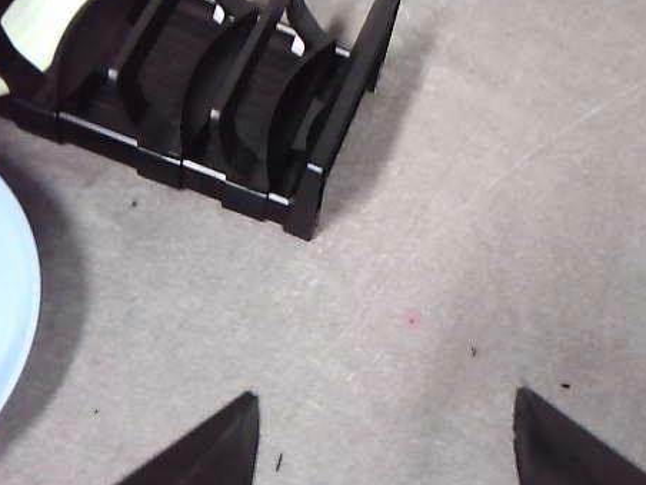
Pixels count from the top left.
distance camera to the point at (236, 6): 36.9 cm
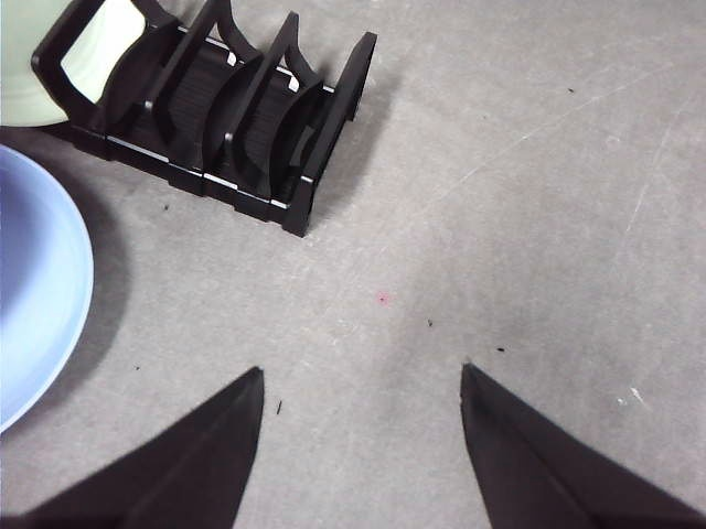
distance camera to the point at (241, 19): 40.4 cm
